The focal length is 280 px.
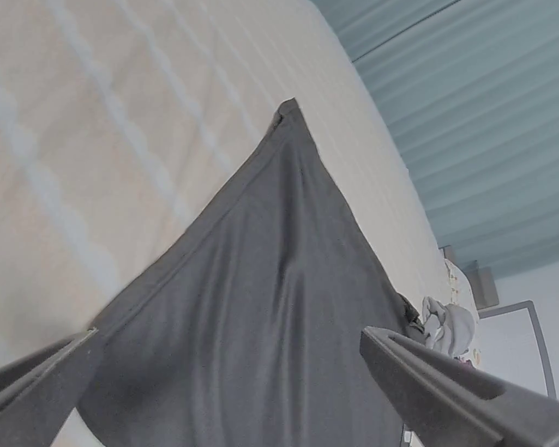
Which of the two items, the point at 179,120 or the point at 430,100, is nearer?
the point at 179,120

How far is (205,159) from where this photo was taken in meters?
0.239

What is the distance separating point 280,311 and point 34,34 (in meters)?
0.300

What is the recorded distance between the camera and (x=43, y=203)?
125 millimetres

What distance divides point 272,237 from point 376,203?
1.382ft

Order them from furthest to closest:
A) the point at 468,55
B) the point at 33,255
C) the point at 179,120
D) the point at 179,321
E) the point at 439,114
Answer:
the point at 439,114, the point at 468,55, the point at 179,120, the point at 179,321, the point at 33,255

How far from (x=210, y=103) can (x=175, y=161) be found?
0.091 meters

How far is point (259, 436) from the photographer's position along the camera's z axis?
19.2 cm

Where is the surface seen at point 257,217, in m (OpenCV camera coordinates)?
(-0.021, -0.005, 0.261)

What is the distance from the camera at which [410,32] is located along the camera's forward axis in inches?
47.73

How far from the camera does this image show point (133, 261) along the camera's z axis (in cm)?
16.4

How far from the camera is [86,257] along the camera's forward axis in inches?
5.54

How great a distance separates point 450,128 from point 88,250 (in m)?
1.740

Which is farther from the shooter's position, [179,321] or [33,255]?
[179,321]

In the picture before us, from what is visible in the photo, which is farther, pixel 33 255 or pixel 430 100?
pixel 430 100

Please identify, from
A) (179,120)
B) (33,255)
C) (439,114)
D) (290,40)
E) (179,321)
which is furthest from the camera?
(439,114)

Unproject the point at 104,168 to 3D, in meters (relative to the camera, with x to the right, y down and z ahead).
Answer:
(-0.114, -0.035, 0.161)

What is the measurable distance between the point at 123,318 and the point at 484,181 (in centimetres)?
191.8

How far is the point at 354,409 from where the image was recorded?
321mm

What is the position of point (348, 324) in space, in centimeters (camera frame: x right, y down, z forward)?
(9.0, 12.8, 35.5)

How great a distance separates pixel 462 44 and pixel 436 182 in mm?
781

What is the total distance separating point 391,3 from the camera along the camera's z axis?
1160 millimetres

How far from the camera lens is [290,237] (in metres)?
0.295
